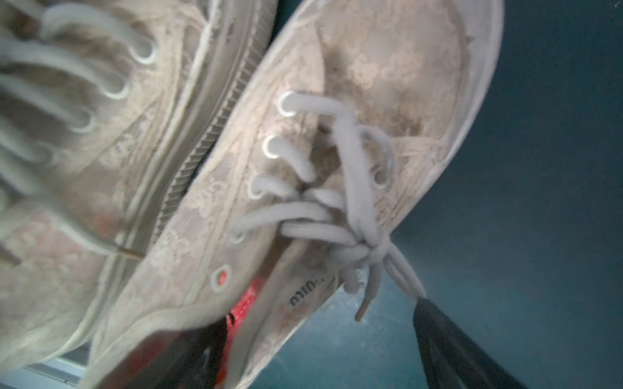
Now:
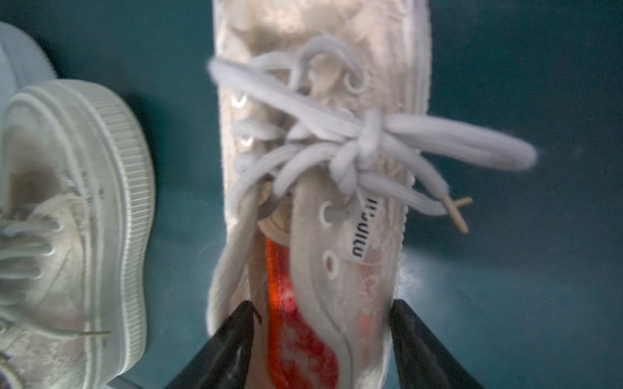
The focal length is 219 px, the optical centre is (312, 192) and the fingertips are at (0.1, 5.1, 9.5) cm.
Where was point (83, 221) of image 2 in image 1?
[189, 64]
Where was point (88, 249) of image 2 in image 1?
[178, 114]
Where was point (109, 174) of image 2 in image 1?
[246, 8]
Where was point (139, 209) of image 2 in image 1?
[241, 87]
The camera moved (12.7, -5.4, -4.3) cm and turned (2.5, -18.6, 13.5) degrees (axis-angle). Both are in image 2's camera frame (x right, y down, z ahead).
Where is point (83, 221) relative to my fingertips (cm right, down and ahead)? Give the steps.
In image 1: (189, 64)
Lens distortion: small
Corrected for the turn = (189, 64) rotated by (-2.5, 18.6, -13.5) degrees = (251, 111)
Parallax in x = 251 − 83 = 168 px
Pixels from centre = 251 − 312 = -61 px
Depth = (focal length × move right − pixels from centre × move ahead) ÷ parallax = (219 × 12.7 − (-61) × (-4.3)) ÷ 168 = (2781.3 − 262.3) ÷ 168 = 2519 ÷ 168 = 15.0 cm
Right of the camera ≈ -15.8 cm
Down from the camera ≈ 1.8 cm
Offset = (right, down, depth) − fingertips = (-15.8, 1.8, 15.0) − (0.1, 5.1, 9.5) = (-15.9, -3.3, 5.5) cm
Between the fingers? no
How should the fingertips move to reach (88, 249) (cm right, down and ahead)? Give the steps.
In image 1: (178, 114)
Lens distortion: small
Corrected for the turn = (178, 114) rotated by (-2.5, 18.6, -13.5) degrees = (252, 155)
Parallax in x = 252 − 88 = 164 px
Pixels from centre = 252 − 312 = -60 px
Depth = (focal length × move right − pixels from centre × move ahead) ÷ parallax = (219 × 12.7 − (-60) × (-4.3)) ÷ 164 = (2781.3 − 258) ÷ 164 = 2523.3 ÷ 164 = 15.4 cm
Right of the camera ≈ -15.8 cm
Down from the camera ≈ 3.8 cm
Offset = (right, down, depth) − fingertips = (-15.8, 3.8, 15.4) − (0.1, 5.1, 9.5) = (-15.9, -1.3, 5.9) cm
Between the fingers? no
